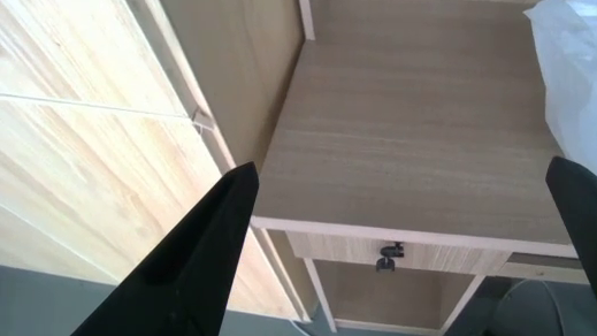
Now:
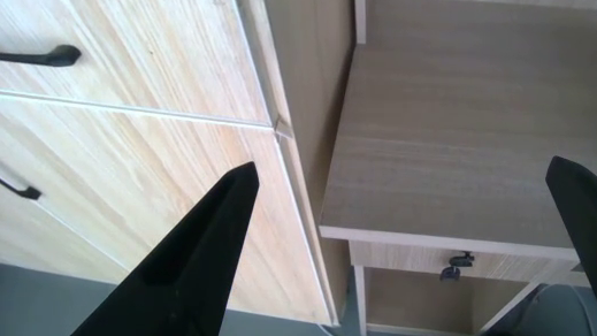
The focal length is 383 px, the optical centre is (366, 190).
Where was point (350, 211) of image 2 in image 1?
[280, 201]
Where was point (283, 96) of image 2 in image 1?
[197, 87]
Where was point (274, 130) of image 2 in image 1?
[192, 121]
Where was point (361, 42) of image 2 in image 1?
[310, 38]
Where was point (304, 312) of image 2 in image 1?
[271, 307]
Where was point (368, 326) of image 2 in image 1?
[337, 321]
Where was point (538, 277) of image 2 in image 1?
[478, 269]
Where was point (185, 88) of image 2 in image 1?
[99, 79]
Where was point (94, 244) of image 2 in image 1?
[57, 239]
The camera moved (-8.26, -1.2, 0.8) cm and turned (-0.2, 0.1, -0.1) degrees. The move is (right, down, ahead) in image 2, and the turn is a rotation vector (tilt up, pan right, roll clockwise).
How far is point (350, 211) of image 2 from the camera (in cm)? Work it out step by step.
Match in image 1: (280, 201)
Lens distortion: small
Corrected for the turn = (280, 201) rotated by (0.2, -0.1, 0.1) degrees = (279, 200)
Shift in x = 279 - 350 = -71 px
Pixels from centre = 279 - 366 = -87 px
Depth = (focal length * move right - pixels from centre * move ahead) / shift = (383 * (-8.26) - (-87) * 0.8) / (-71) = (-3163.58 - (-69.6)) / (-71) = -3093.98 / (-71) = 43.6 cm
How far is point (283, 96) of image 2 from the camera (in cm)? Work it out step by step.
Match in image 1: (197, 87)
Lens distortion: small
Corrected for the turn = (197, 87) rotated by (0.2, -0.1, 0.1) degrees = (196, 85)
Shift in x = 196 - 283 = -87 px
Pixels from centre = 196 - 366 = -170 px
Depth = (focal length * move right - pixels from centre * move ahead) / shift = (383 * (-8.26) - (-170) * 0.8) / (-87) = (-3163.58 - (-136)) / (-87) = -3027.58 / (-87) = 34.8 cm
